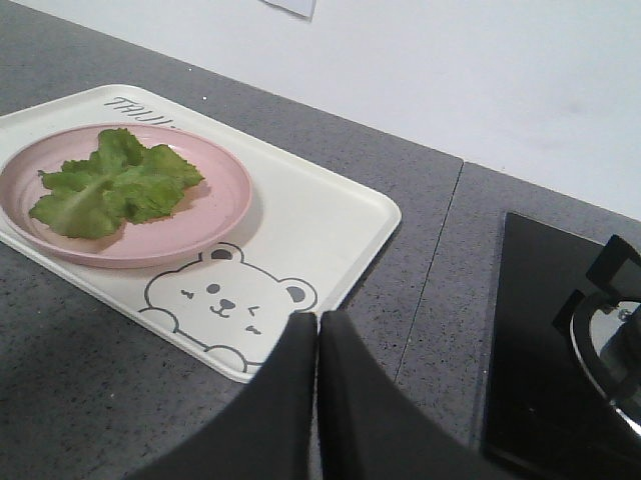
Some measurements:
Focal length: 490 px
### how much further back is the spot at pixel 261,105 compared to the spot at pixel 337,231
approximately 20.1 centimetres

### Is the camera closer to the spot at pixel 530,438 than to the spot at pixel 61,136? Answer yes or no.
yes

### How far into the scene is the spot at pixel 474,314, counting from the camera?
approximately 41.7 centimetres

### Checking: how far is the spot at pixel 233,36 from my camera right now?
approximately 68.8 centimetres

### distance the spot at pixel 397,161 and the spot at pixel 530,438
approximately 36.7 centimetres

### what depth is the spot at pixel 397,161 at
approximately 61.7 centimetres

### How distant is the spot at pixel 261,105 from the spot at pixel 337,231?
approximately 27.6 centimetres

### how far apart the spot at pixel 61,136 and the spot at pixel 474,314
approximately 39.5 centimetres

